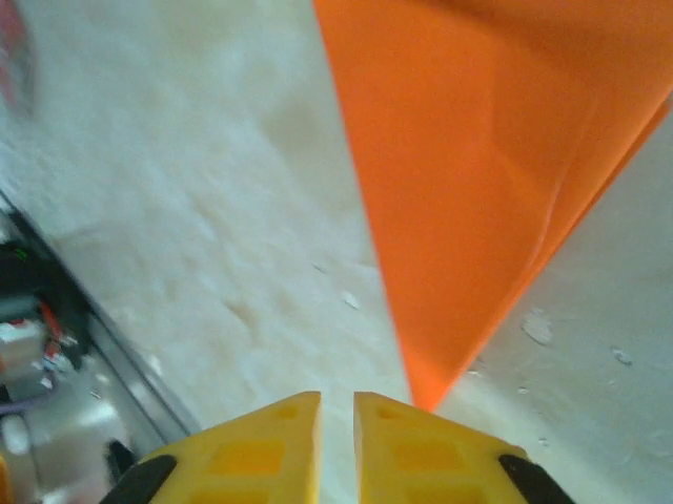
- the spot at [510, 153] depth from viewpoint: 3.5 inches
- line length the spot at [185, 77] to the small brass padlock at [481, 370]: no small brass padlock in view
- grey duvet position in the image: not in frame
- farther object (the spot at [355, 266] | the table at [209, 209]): the table at [209, 209]
